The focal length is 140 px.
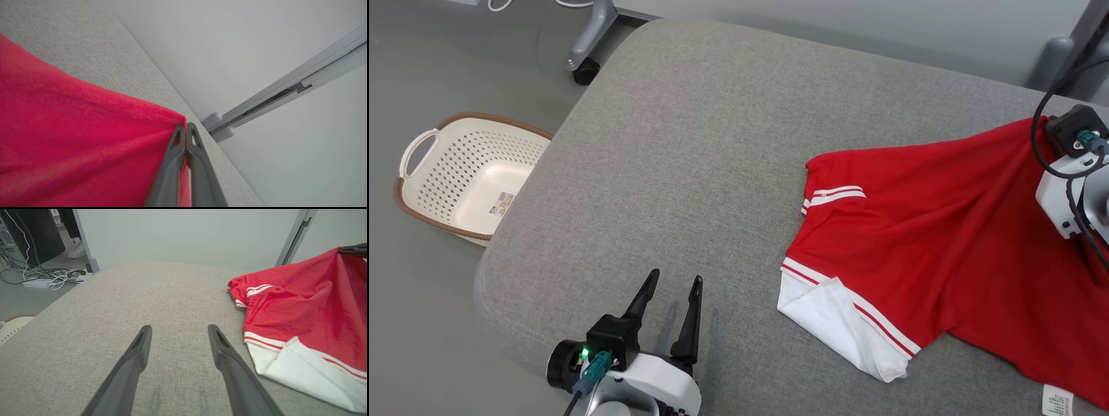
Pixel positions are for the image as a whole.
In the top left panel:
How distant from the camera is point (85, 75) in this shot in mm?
186

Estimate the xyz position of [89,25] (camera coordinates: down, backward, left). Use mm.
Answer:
(-132, -235, 156)

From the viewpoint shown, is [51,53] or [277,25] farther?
[277,25]

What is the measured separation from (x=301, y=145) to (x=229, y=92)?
257 mm

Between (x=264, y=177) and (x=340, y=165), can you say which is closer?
(x=340, y=165)

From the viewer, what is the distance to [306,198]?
454 mm

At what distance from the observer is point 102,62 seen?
214 millimetres

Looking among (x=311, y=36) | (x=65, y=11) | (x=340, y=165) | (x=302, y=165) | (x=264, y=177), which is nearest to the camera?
(x=65, y=11)

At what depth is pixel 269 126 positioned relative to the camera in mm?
440

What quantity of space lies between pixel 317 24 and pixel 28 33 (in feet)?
1.633

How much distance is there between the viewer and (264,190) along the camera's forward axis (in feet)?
1.754

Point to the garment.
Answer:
(72, 138)

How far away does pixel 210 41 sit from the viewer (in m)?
0.424

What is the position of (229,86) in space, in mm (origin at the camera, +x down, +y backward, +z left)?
(-53, -451, -146)

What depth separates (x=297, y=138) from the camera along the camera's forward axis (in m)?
0.409

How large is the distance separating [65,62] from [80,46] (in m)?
0.040

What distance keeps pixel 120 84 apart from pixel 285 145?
490mm

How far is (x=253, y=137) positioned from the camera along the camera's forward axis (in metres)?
0.476
